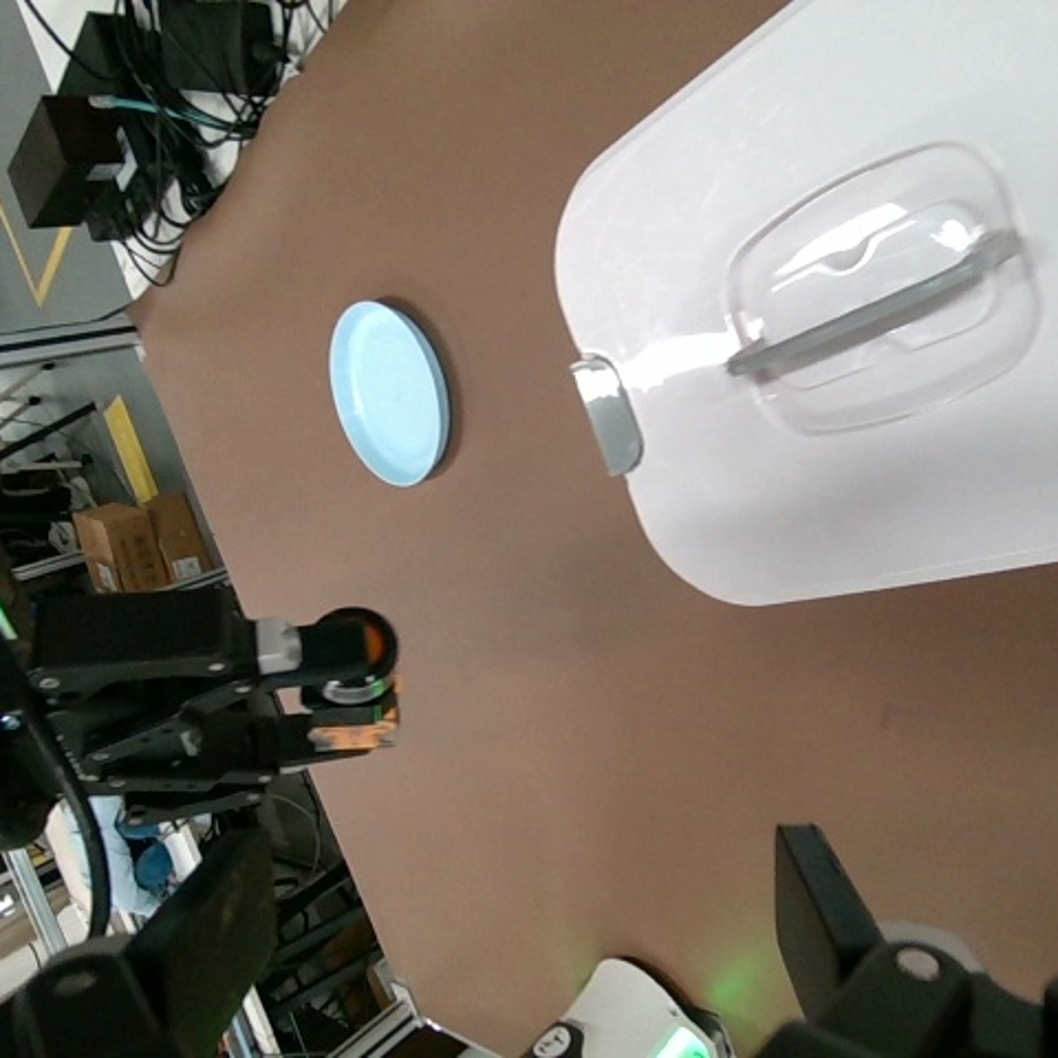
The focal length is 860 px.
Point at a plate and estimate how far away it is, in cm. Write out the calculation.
Pixel: (386, 373)
Edges: (360, 302), (420, 482)
Apparent span = √((420 - 360)² + (482 - 302)²) = 190 px
Real span ≈ 18.2 cm
Distance = focal length × real span / apparent span = 860 × 18.2 / 190 = 82.4 cm
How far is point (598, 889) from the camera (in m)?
0.877
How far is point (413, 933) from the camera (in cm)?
125.4
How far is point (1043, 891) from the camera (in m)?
0.533
